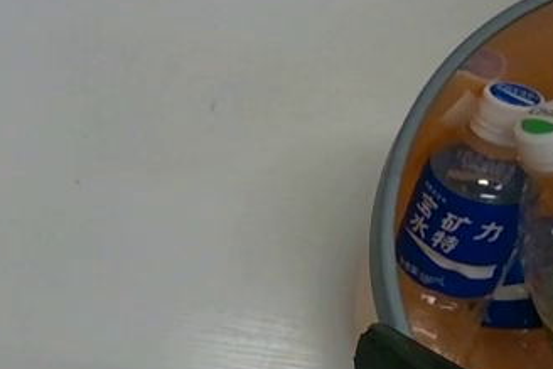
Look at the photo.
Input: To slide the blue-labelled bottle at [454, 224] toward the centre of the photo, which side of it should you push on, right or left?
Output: right
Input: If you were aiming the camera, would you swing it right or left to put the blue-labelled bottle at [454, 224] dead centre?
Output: right
